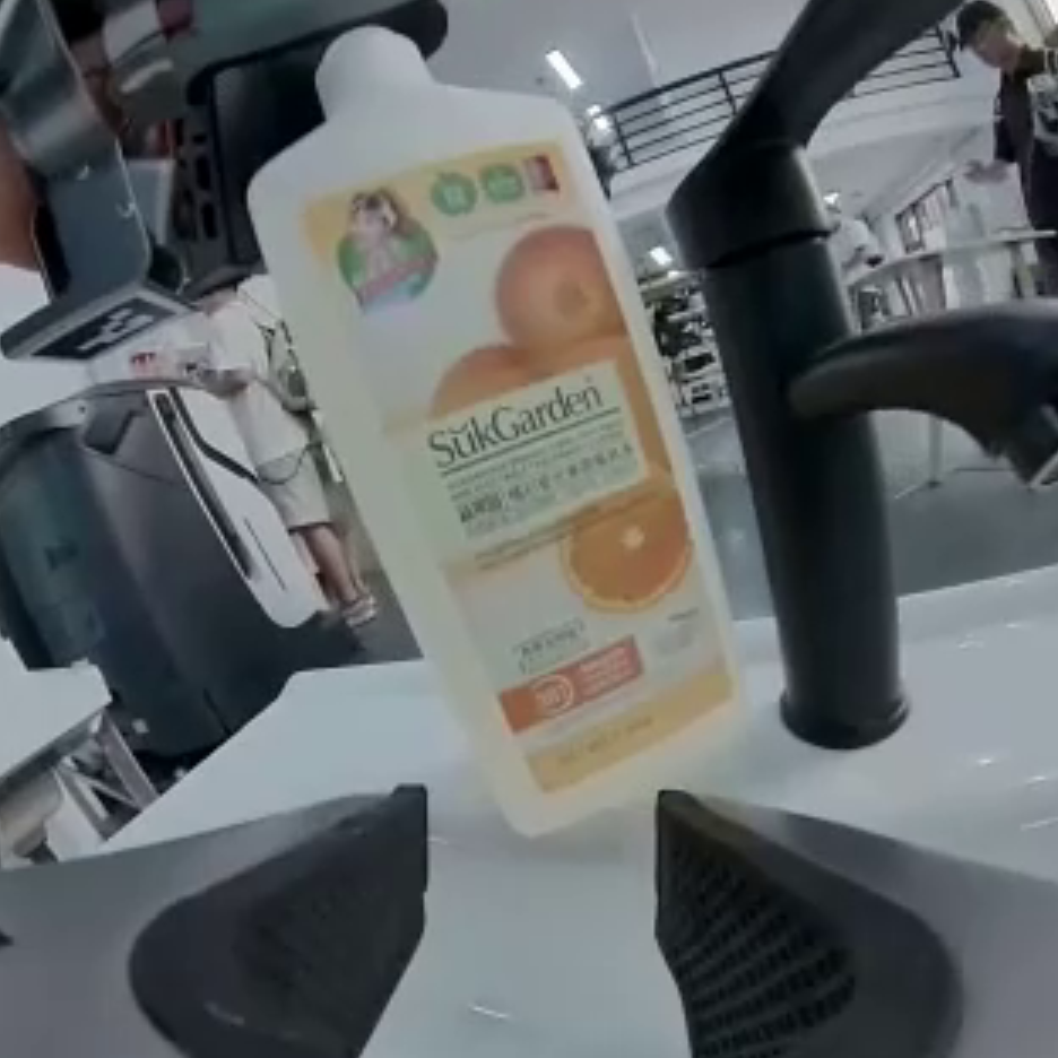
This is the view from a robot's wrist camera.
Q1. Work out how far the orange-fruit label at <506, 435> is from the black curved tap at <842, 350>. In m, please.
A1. 0.085 metres.

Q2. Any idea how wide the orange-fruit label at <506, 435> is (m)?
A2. 0.074 metres.

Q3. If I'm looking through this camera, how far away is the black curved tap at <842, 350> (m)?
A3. 0.101 metres.

